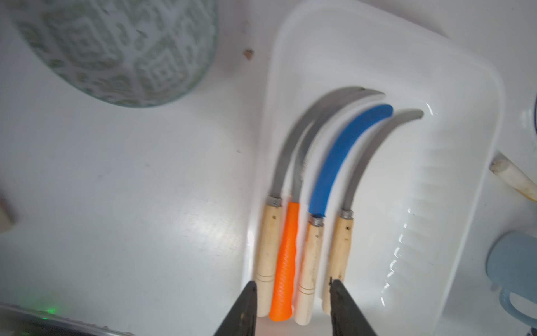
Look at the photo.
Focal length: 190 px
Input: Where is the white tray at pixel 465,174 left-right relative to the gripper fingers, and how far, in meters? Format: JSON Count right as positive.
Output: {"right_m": 0.213}
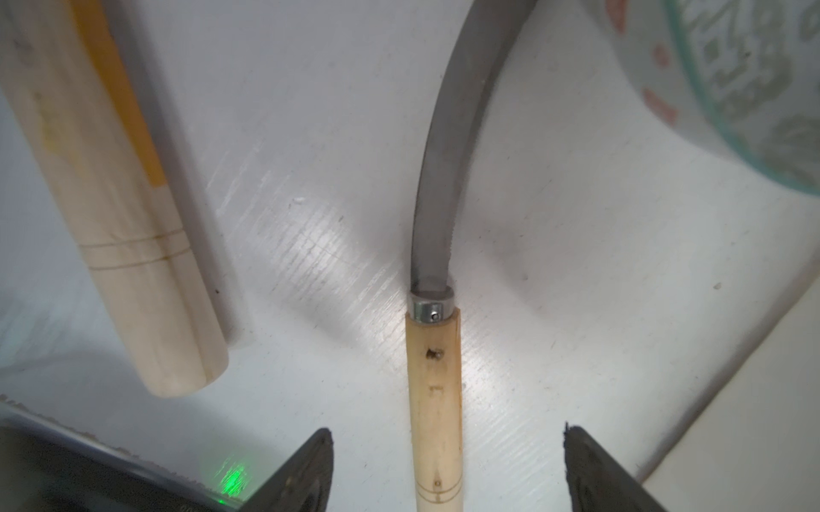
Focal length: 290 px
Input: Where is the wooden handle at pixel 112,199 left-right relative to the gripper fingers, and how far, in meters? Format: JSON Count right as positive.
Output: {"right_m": -0.086}
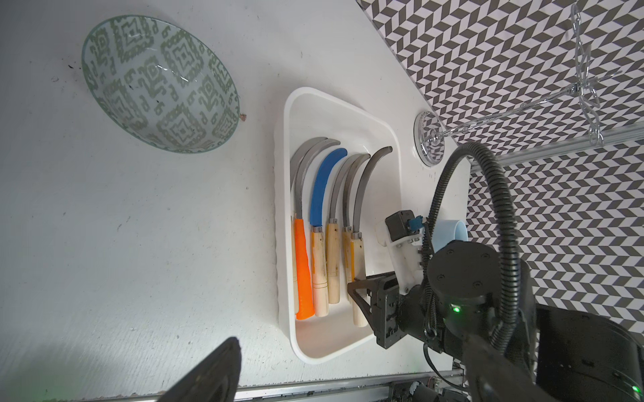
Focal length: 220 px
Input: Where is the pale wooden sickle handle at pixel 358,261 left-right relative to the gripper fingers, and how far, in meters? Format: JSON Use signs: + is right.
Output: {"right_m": 0.036}
